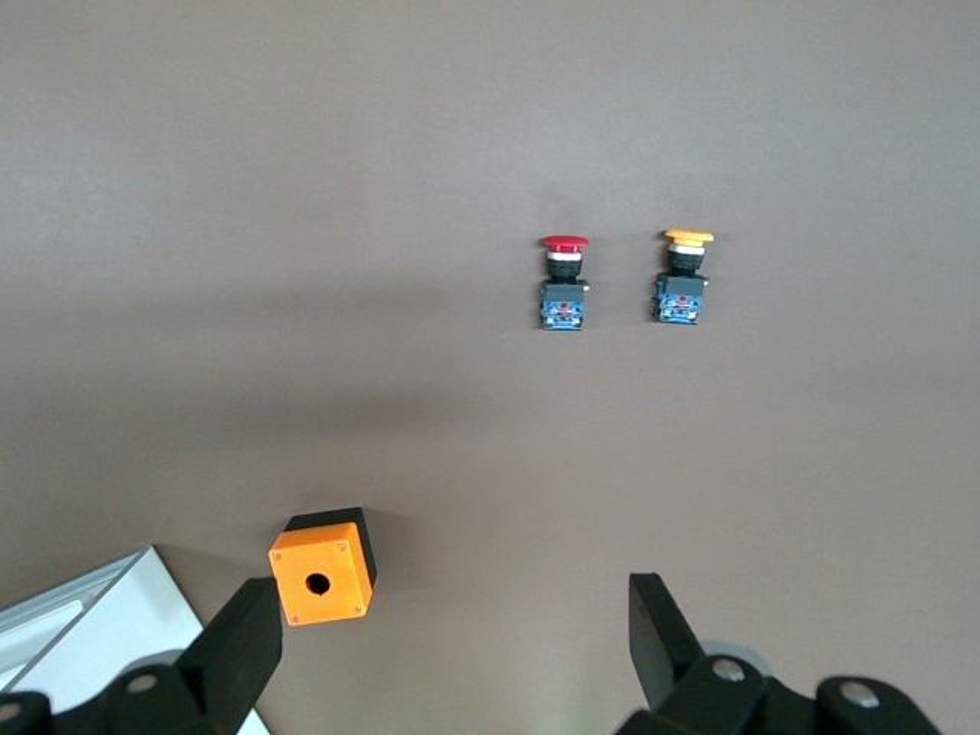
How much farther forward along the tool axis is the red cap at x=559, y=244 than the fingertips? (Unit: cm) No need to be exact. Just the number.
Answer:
34
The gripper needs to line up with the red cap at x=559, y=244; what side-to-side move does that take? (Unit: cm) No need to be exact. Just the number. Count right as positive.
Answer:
+7
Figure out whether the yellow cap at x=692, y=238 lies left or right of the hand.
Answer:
right
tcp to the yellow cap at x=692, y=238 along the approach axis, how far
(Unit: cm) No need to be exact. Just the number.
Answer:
33
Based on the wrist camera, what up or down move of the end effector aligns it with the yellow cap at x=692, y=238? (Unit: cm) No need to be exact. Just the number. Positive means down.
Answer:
-13
